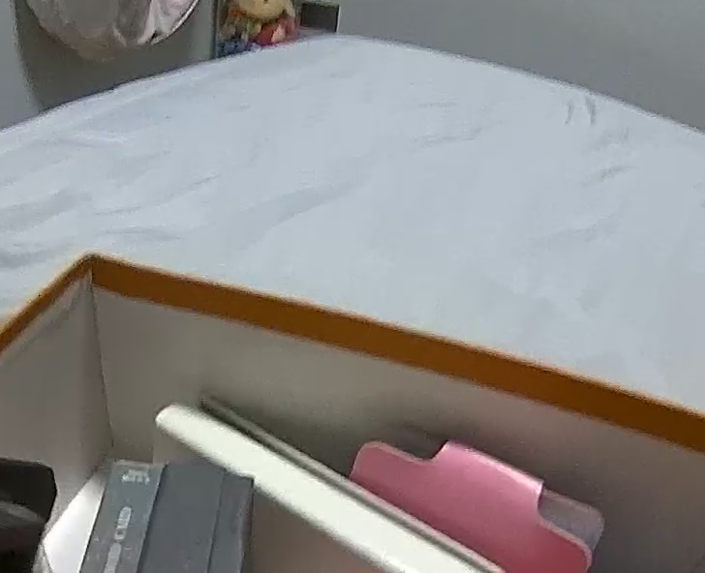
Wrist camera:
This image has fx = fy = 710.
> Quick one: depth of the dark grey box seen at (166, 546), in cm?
22.8
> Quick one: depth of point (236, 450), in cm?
29.3
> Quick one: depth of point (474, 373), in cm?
28.2
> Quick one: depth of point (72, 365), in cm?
30.0
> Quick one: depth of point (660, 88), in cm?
184.7
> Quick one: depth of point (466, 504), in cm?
27.7
